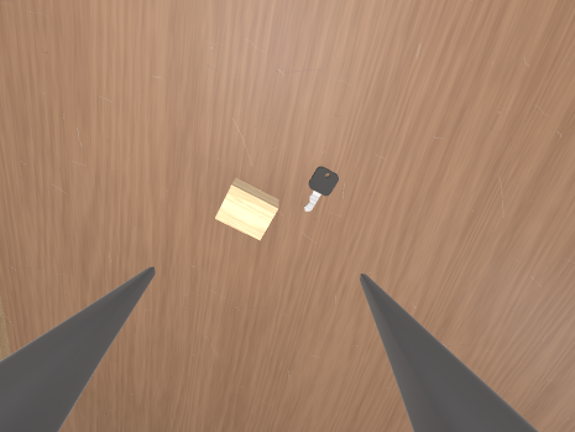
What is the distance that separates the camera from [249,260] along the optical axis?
11.46 inches

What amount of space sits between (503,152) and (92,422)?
549 millimetres

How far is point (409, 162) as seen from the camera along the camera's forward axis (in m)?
0.26

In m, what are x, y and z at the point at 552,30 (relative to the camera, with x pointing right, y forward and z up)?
(0.188, 0.219, 0.132)

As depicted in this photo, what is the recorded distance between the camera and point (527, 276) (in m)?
0.30

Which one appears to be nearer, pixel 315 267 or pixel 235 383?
pixel 315 267

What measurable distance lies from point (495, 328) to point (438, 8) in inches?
12.05

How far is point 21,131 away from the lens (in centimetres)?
24.4

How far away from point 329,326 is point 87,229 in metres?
0.26

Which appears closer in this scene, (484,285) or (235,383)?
(484,285)

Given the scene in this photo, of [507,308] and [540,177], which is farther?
[507,308]

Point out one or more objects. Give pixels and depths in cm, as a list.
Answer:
- key (320, 186): 25.9 cm
- block (247, 209): 24.8 cm

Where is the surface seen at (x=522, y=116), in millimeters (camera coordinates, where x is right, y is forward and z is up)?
(184, 241, 78)

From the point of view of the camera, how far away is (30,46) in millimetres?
220

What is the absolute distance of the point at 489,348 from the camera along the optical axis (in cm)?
33.3

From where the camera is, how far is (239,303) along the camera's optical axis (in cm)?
31.1

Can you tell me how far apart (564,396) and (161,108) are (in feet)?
1.74

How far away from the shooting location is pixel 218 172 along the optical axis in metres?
0.26
